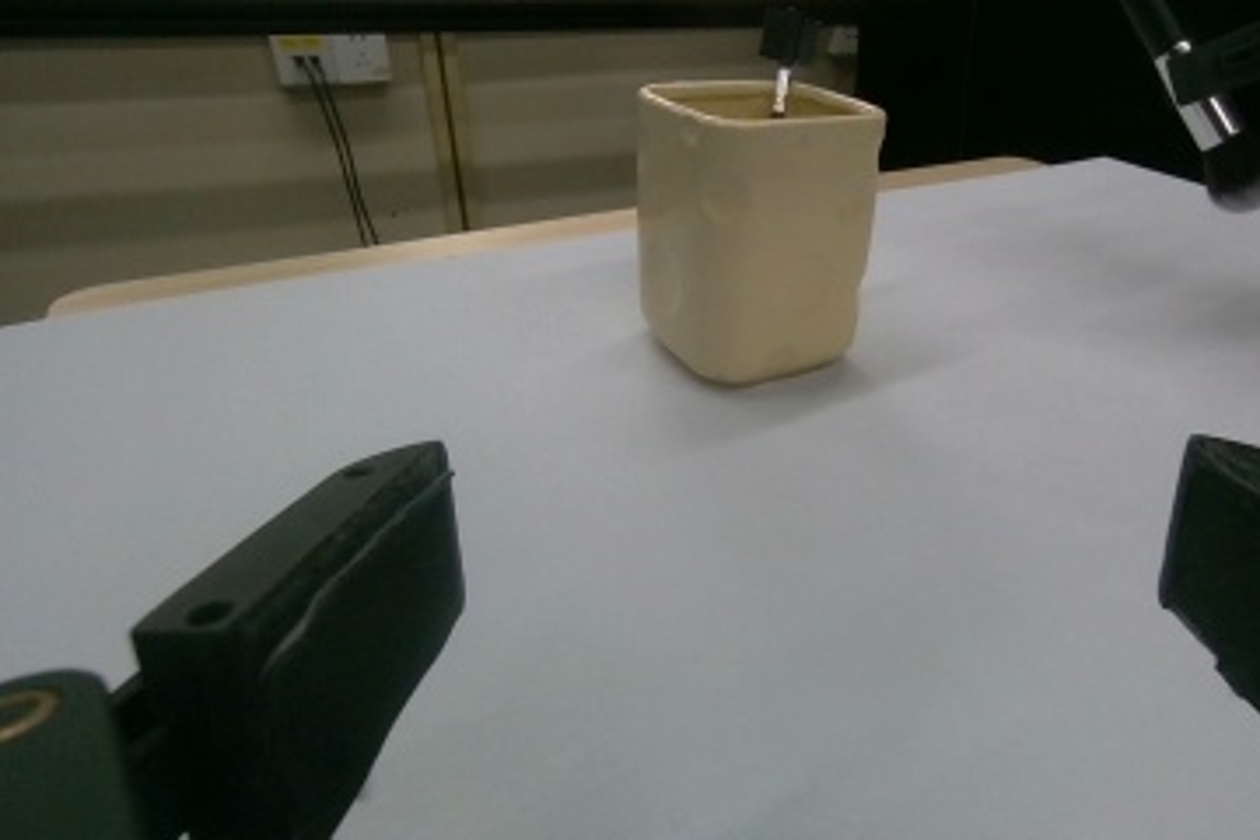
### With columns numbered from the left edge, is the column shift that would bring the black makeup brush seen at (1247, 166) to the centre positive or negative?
negative

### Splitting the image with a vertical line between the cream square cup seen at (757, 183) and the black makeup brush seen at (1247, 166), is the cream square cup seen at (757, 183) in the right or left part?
left

